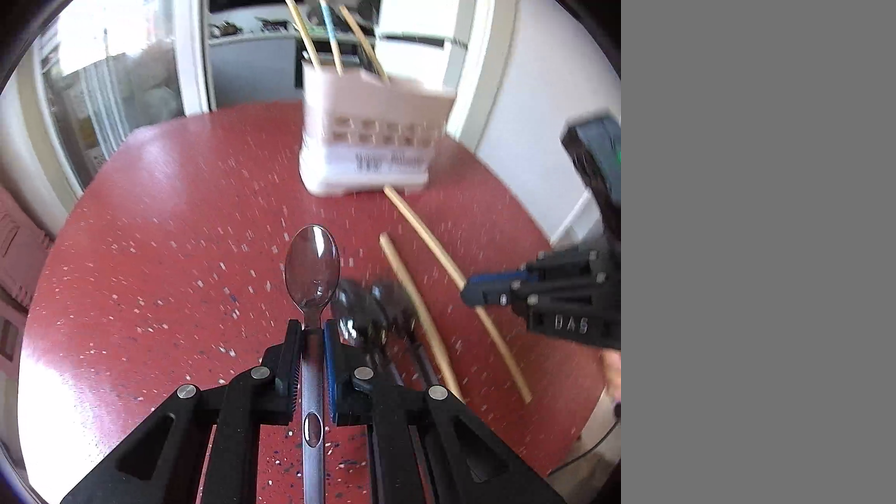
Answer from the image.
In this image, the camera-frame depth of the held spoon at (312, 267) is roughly thirteen centimetres.
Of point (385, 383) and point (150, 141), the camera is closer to point (385, 383).
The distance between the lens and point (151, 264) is nineteen centimetres.
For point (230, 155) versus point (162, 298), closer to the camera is point (162, 298).
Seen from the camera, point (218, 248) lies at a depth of twenty centimetres.
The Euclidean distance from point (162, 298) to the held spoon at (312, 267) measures thirteen centimetres.
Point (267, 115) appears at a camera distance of forty-one centimetres.
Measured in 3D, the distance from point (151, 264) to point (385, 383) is twenty-one centimetres.
